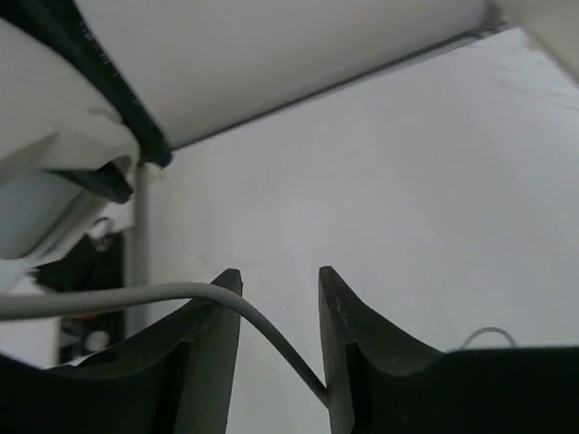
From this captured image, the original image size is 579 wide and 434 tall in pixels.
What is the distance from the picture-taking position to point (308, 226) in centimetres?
61.4

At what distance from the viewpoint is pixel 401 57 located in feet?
2.699

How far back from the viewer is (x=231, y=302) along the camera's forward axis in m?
0.122

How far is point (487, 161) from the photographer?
57.6 centimetres

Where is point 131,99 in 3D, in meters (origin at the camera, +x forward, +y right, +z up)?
(0.126, -0.047, 0.035)

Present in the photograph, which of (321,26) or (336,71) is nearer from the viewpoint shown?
(321,26)

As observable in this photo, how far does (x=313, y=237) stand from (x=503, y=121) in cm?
31.9

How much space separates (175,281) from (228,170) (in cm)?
20.8

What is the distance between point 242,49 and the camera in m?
0.738

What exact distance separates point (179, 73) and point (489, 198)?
545 mm

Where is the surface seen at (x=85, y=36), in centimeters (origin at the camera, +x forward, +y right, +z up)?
(11.9, -5.7, 5.1)

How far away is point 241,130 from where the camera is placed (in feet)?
2.535

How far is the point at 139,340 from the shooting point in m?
0.085

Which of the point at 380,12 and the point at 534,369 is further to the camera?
the point at 380,12

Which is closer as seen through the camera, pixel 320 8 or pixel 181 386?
pixel 181 386

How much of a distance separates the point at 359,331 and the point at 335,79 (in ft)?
2.626

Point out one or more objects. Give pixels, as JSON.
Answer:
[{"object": "thin grey cable", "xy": [110, 299]}]

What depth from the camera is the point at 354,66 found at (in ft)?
2.685
